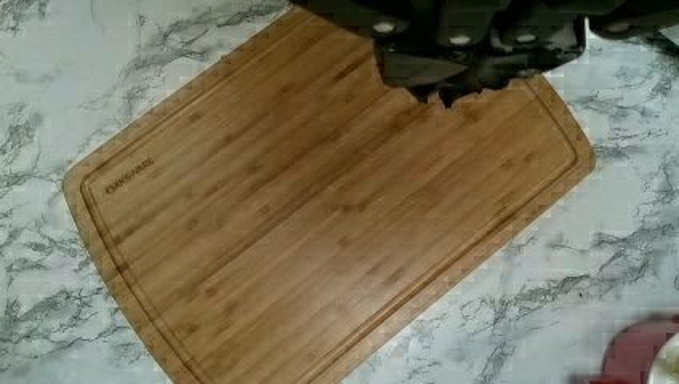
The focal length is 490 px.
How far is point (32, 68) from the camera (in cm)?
48.7
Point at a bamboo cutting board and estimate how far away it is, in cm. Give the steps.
Position in the image: (321, 216)
Edge pixels: (229, 54), (418, 312)
Apparent span = √((418 - 229)² + (312 - 54)²) = 320 px
Actual span ≈ 29.5 cm
Depth = focal length × actual span / apparent span = 490 × 29.5 / 320 = 45.2 cm
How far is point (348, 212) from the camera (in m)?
0.436
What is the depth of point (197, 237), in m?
0.437
